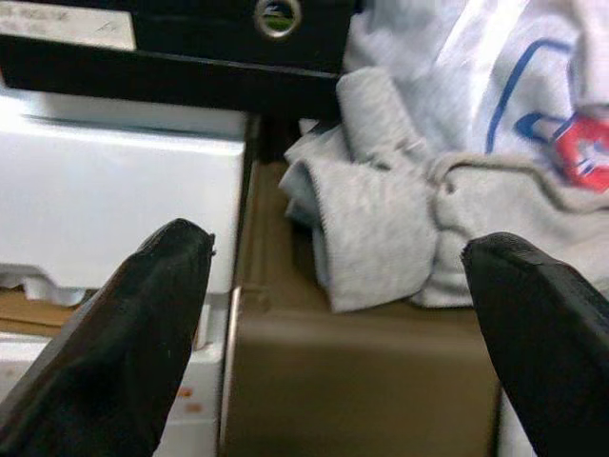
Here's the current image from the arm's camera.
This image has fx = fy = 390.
What's the length of the vector from the surface at 70,208 to the surface at 349,206? Give it in centimeters. No need to be exact. Digits only.
=> 23
State how much farther from the camera the surface at 70,208 is than the surface at 206,52. Give it in centimeters. No need to be exact. Digits only.
=> 6
Out of the surface at 547,369 and the surface at 508,208, which is closer in?
=> surface at 547,369
Can you tell how far the surface at 404,83 is from the camera? Give it in centimeters. No need to be exact. Digits only.
=> 26
